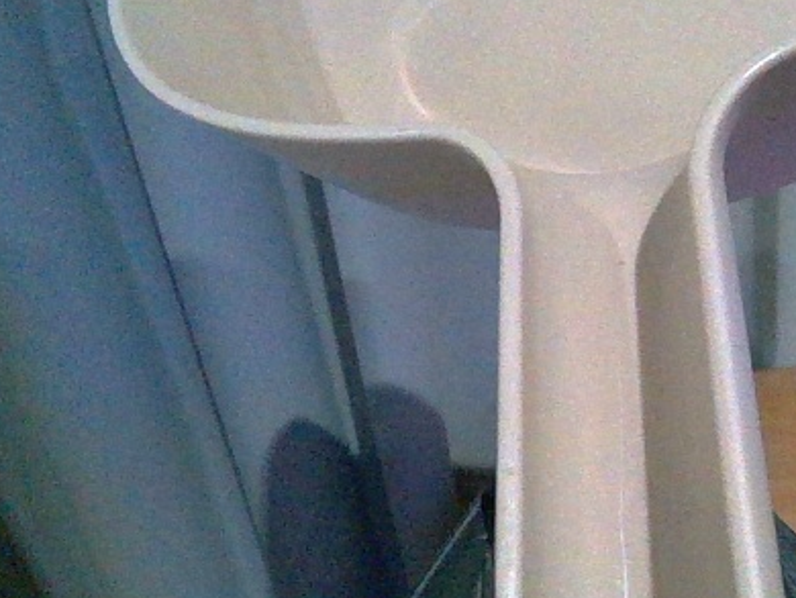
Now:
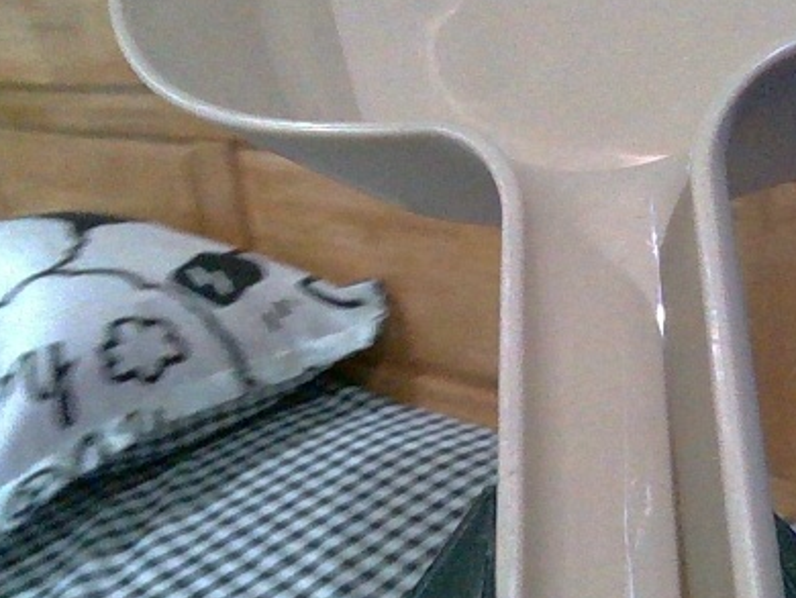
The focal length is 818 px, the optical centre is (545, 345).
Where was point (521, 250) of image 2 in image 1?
moved
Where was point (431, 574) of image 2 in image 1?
on the gripper
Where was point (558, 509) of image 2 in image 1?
moved
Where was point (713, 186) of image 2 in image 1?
moved
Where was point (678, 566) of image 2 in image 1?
moved
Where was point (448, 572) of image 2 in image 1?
on the gripper
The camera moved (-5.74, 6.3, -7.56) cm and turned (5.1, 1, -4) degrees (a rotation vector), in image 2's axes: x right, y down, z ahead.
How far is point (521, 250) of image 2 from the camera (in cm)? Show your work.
In image 1: it moved, so can't triangulate
Depth by eye ≈ 10.3 cm
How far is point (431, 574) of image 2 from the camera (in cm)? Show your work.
In image 1: it moves with the camera, so can't triangulate
Depth by eye ≈ 7.9 cm
